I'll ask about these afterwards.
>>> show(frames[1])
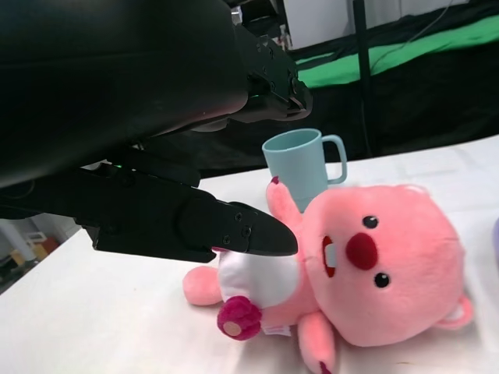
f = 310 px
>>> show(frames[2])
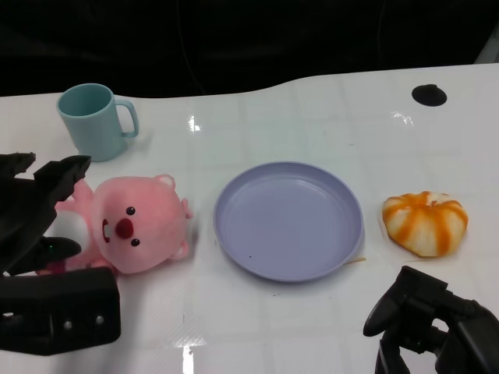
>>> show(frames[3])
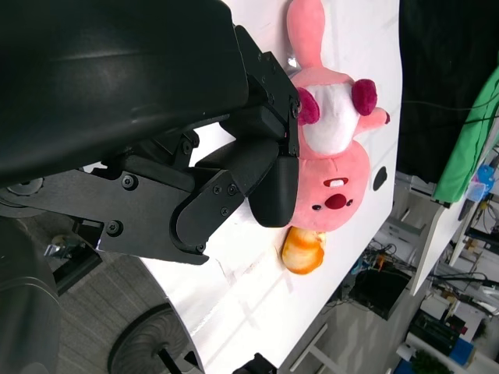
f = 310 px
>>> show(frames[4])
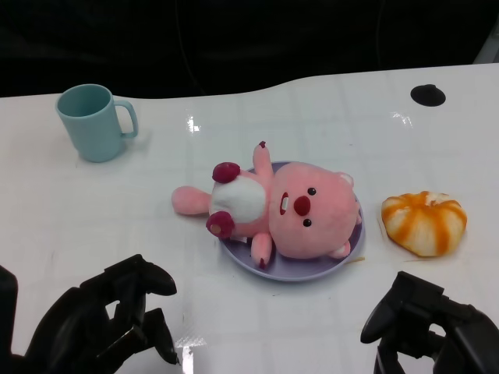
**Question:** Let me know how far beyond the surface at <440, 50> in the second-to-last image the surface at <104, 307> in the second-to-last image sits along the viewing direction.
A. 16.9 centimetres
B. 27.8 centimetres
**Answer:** B

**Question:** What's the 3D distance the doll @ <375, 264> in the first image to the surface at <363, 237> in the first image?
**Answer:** 1.8 centimetres.

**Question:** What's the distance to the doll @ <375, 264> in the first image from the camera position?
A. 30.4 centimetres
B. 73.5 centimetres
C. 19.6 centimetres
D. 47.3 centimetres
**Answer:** C

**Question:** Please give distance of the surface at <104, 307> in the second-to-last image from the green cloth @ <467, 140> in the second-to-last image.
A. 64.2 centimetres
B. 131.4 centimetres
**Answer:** B

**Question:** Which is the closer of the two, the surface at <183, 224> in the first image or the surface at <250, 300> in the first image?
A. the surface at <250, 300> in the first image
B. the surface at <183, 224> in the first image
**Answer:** B

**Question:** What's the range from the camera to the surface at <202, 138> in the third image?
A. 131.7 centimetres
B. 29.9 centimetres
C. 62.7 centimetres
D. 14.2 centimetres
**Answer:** B

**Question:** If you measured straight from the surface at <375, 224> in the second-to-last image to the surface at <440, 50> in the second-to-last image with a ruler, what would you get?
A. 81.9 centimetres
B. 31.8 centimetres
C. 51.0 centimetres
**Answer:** C

